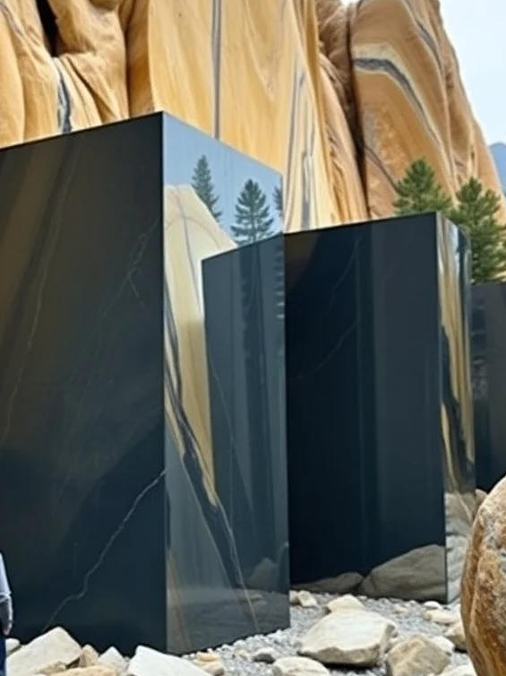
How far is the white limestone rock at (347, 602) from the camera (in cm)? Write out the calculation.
Edge pixels: (325, 607), (362, 602)
Physical size ≈ 28.9 cm
Apparent size = √((362 − 325)² + (607 − 602)²) = 37 px
Focal length ≈ 980 px
Distance from the camera = focal length × physical size ÷ apparent size = 980 × 28.9 ÷ 37 = 765.5 cm
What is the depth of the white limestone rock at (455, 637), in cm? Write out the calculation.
Edge pixels: (456, 620), (464, 652)
Physical size ≈ 21.7 cm
Apparent size = √((464 − 456)² + (652 − 620)²) = 33 px
Distance from the camera = focal length × physical size ÷ apparent size = 980 × 21.7 ÷ 33 = 644.4 cm
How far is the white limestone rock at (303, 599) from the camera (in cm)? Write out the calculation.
Edge pixels: (289, 599), (316, 599)
Physical size ≈ 22.7 cm
Apparent size = 316 − 289 = 27 px
Distance from the camera = focal length × physical size ÷ apparent size = 980 × 22.7 ÷ 27 = 823.9 cm
